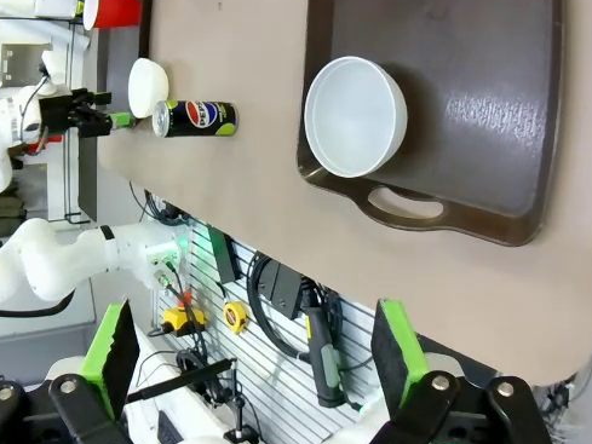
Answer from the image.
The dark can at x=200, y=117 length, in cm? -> 12.3 cm.
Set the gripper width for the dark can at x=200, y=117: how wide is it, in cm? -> 4.7 cm.
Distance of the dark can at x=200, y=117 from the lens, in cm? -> 59.8 cm.
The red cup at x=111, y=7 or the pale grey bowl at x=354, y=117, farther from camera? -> The red cup.
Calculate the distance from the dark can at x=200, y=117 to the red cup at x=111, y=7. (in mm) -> 405 mm.
